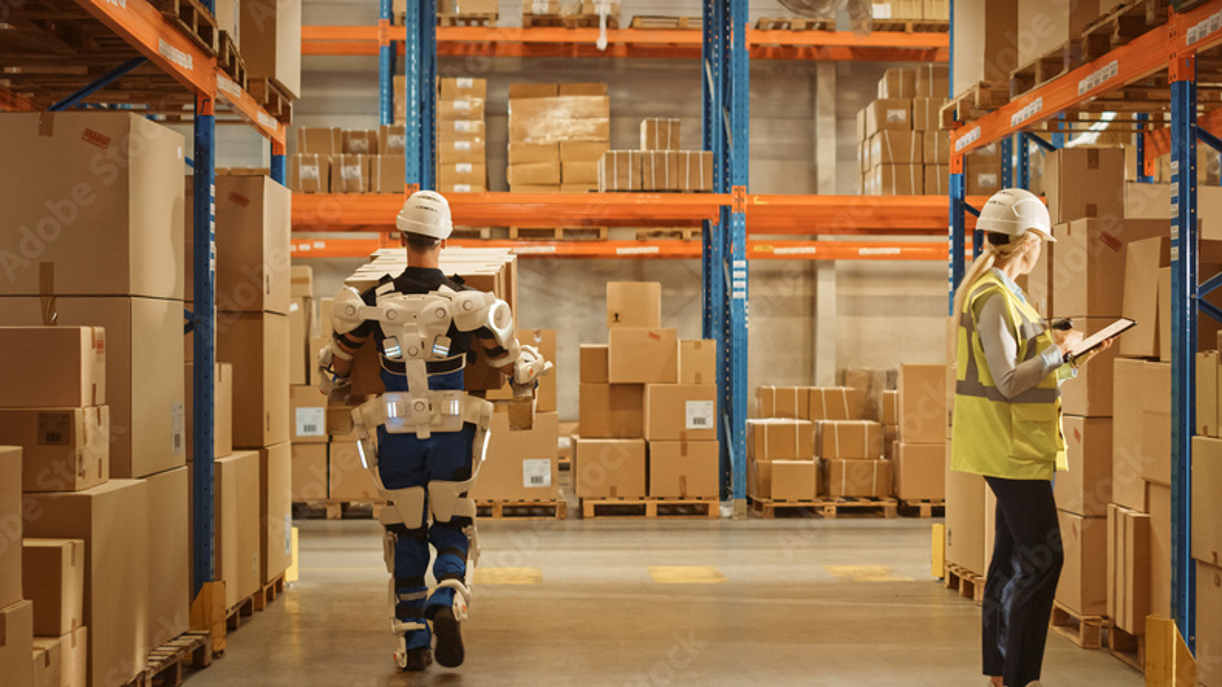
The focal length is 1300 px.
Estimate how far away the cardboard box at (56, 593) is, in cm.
421.9
